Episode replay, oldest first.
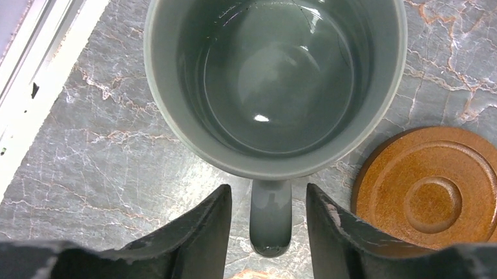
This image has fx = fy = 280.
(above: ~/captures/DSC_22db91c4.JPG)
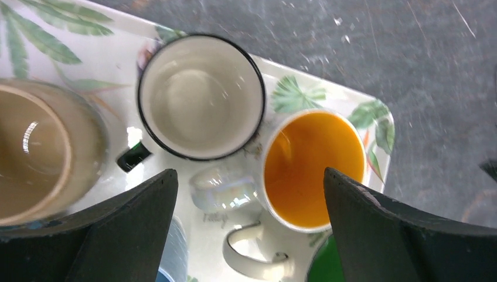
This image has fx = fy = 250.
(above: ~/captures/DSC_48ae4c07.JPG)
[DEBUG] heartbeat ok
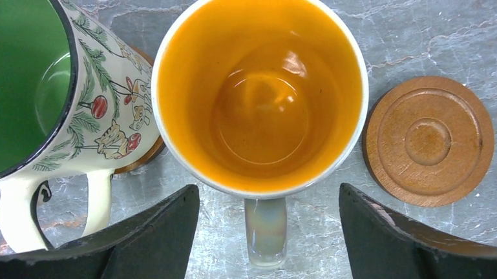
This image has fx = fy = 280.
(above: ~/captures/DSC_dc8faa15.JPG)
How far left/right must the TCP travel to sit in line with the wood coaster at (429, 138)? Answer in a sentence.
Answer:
The lateral shift required before the jaws line up with the wood coaster at (429, 138) is 0.137 m right.
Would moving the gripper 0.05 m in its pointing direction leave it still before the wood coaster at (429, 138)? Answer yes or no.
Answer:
yes
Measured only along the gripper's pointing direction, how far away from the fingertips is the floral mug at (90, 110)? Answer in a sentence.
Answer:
Depth-wise, along the approach, the floral mug at (90, 110) lies in front of the fingers by 0.018 m.
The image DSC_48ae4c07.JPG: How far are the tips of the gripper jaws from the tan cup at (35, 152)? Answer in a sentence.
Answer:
The tan cup at (35, 152) is located 0.205 m from the end effector's fingertips.
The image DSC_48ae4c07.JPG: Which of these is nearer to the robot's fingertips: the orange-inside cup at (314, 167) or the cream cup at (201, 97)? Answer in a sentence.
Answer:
In the comparison of the orange-inside cup at (314, 167) and the cream cup at (201, 97), the gripper's nearest is the orange-inside cup.
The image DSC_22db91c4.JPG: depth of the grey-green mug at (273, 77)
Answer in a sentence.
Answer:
The z-distance from the camera to the grey-green mug at (273, 77) is 0.165 m.
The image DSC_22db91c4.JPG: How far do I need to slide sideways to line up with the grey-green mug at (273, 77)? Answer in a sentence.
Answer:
To be in line with the grey-green mug at (273, 77), the fingertips should slide 0.004 m right.
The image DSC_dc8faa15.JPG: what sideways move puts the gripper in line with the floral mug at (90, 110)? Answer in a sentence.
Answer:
With respect to the gripper tips, the lateral displacement of the floral mug at (90, 110) is 0.082 m left.
